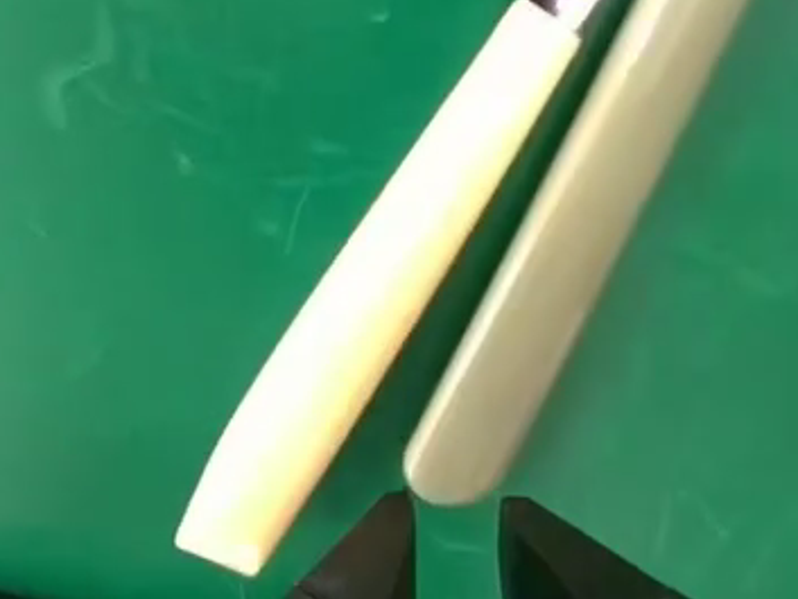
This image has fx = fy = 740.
### What's the planar correction from the current tool axis to the cream handle located at column 310, row 389?
left: 24 mm and up: 14 mm

### Forward distance along the tool axis, fingertips to the cream handle located at column 310, row 389?
22 mm

